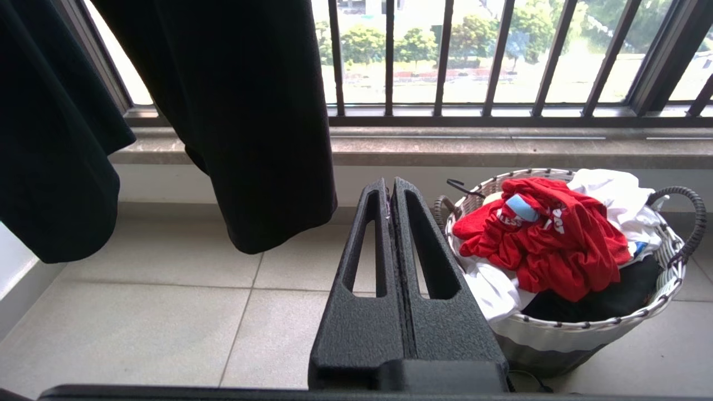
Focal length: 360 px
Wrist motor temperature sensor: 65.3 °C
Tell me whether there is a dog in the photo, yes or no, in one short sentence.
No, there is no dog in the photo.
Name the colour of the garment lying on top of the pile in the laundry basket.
Red
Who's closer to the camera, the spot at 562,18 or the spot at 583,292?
the spot at 583,292
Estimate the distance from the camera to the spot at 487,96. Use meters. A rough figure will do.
0.89m
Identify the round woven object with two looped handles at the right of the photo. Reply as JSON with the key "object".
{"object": "laundry basket"}
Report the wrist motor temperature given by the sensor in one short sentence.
The wrist motor temperature is 65.3 °C.
